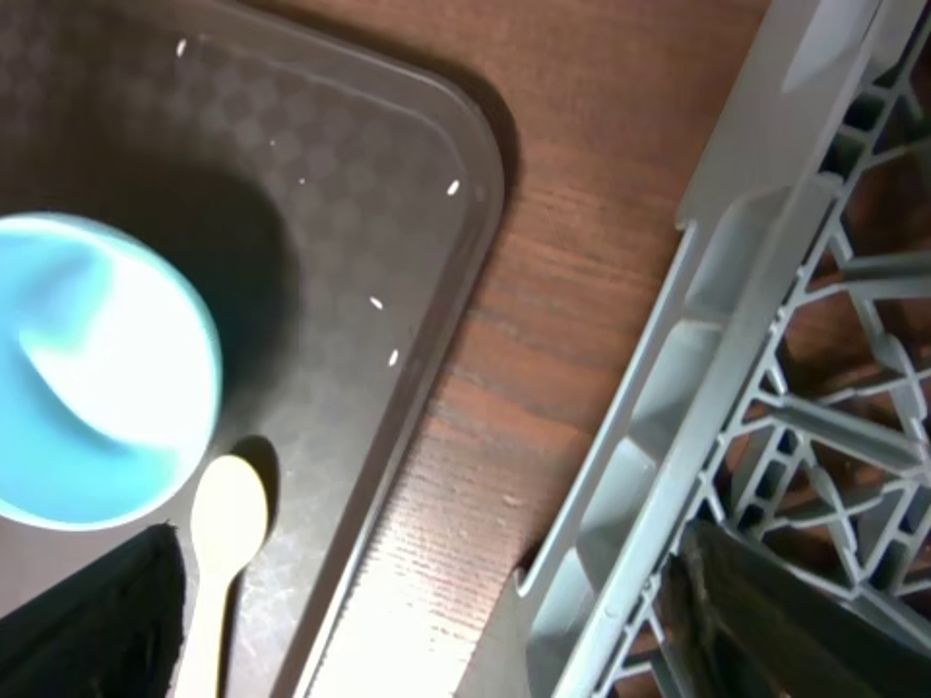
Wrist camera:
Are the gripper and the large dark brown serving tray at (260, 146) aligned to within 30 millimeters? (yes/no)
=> no
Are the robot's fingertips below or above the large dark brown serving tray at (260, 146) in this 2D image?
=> below
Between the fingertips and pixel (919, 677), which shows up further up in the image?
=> the fingertips
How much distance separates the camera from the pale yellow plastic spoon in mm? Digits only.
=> 272
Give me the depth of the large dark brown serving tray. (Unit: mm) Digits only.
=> 270
